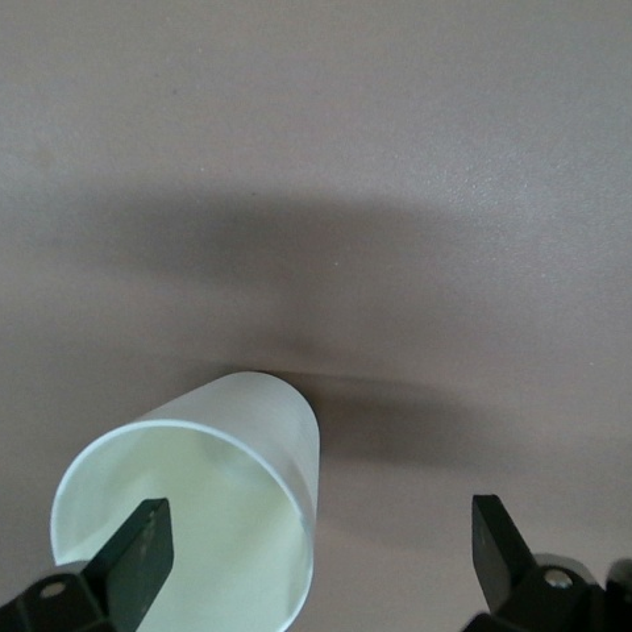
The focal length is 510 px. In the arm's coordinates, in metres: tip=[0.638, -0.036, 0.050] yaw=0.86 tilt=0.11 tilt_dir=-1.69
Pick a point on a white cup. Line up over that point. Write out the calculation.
White cup: at (236, 543)
Going straight down, the gripper lands at: (321, 503)
Error right in the picture ≈ -0.035 m
Error up in the picture ≈ -0.027 m
Picture right, in the arm's axes = (cos(yaw), sin(yaw)) = (cos(0.86), sin(0.86)) = (0.652, 0.758)
Picture up, in the arm's axes = (-sin(yaw), cos(yaw)) = (-0.758, 0.652)
Move = error right × picture right + error up × picture up = -0.035 × (0.652, 0.758) + (-0.027) × (-0.758, 0.652) = (-0.002, -0.044) m
Target = tip + move = (0.638, -0.036) + (-0.002, -0.044) = (0.636, -0.080) m
Length of the move = √((-0.002)² + (-0.044)²) = 0.044 m
Lined up before moving (within 0.02 m)? 0.044 ≥ 0.02, so no
